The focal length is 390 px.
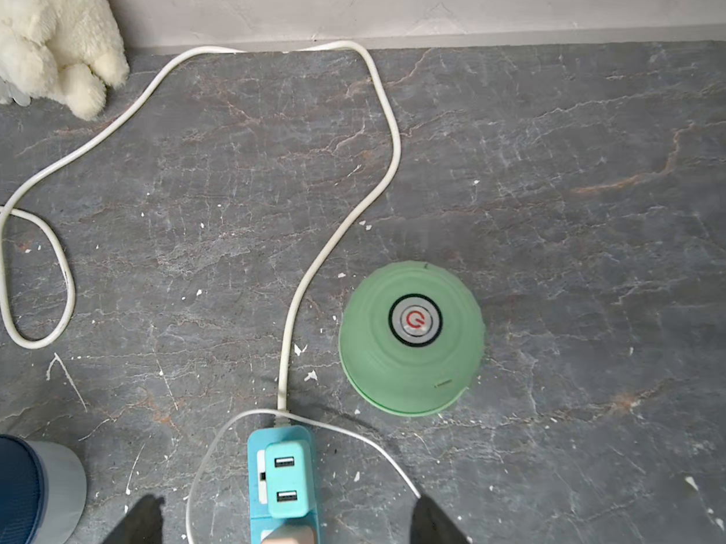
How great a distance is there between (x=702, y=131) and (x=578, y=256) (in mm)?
159

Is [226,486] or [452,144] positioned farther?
[452,144]

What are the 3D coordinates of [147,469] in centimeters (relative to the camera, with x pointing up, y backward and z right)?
(-15.5, -29.3, -18.1)

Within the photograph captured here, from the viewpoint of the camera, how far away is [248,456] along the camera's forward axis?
30.0 cm

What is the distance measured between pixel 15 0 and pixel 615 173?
59.3 cm

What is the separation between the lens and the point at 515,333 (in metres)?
0.34

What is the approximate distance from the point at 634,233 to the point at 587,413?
0.15m

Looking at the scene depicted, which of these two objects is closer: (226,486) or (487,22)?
(226,486)

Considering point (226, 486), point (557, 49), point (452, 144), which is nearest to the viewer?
point (226, 486)

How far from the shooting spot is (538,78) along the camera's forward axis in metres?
0.43

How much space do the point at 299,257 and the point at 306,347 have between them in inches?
3.18

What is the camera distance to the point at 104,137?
1.369 ft

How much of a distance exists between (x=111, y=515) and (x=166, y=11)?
0.52 m

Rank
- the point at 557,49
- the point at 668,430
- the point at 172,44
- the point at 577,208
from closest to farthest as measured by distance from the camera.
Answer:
1. the point at 668,430
2. the point at 577,208
3. the point at 557,49
4. the point at 172,44

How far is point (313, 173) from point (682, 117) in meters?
0.33

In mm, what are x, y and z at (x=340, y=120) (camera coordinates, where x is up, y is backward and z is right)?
(149, -421, -28)

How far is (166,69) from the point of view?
447mm

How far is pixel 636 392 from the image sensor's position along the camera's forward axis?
0.33 meters

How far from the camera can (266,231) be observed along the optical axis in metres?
0.37

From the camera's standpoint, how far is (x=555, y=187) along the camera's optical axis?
1.277 ft

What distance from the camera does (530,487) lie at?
0.30 m

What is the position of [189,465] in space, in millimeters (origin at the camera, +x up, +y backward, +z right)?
(-150, -296, -144)
